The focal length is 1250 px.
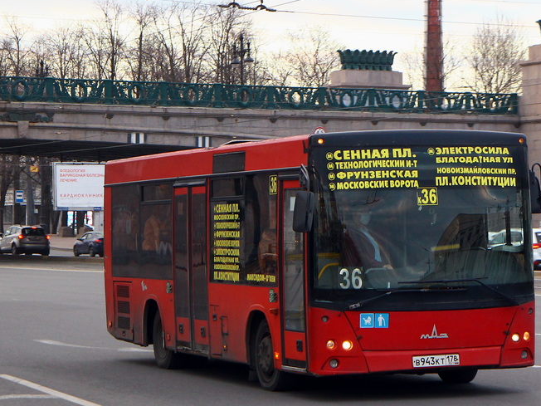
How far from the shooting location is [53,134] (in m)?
49.0

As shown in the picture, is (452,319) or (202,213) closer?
(452,319)

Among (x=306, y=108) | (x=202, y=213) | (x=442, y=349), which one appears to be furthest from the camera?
(x=306, y=108)

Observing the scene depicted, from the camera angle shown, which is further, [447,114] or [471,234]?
[447,114]

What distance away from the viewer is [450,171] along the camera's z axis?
38.5 ft

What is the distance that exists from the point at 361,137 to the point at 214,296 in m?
2.78

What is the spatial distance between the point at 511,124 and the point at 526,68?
2.47 metres

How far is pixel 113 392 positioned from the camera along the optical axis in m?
12.7

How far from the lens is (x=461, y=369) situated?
1189 centimetres

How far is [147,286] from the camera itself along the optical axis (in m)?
15.4

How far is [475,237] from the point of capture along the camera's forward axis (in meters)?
11.7

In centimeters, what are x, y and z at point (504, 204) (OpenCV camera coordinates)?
(223, 2, 1186)

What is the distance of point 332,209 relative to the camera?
1146 centimetres

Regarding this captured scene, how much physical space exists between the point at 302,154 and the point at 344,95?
1565 inches

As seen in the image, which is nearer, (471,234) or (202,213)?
(471,234)

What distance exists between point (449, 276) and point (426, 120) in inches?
1574

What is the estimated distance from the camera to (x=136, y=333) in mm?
15864

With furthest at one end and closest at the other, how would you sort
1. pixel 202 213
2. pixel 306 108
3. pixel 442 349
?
pixel 306 108
pixel 202 213
pixel 442 349

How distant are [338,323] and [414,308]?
0.73 meters

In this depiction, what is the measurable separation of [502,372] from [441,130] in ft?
11.8

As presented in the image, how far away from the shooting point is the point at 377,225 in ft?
37.6

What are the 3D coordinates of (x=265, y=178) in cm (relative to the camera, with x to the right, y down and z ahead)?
(-4, -25, 1248)

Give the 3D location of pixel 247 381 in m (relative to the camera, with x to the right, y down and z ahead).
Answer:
(-0.25, 1.93, 13.59)
